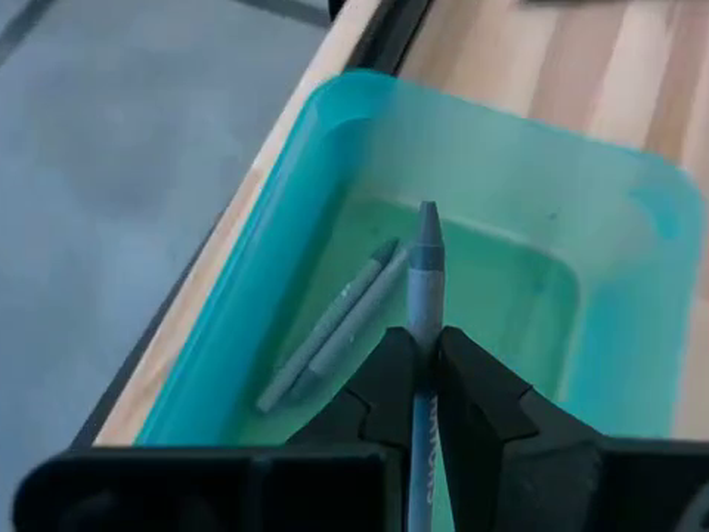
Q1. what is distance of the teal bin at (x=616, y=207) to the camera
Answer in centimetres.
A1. 17.3 cm

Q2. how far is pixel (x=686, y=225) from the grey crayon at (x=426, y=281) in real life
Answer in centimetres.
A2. 10.7 cm

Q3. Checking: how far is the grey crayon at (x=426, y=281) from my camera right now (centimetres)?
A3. 9.7 cm

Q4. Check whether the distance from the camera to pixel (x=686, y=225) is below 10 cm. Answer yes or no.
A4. no

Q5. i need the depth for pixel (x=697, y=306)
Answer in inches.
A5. 8.0 in

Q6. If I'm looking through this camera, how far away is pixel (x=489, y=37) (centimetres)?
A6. 26.9 cm

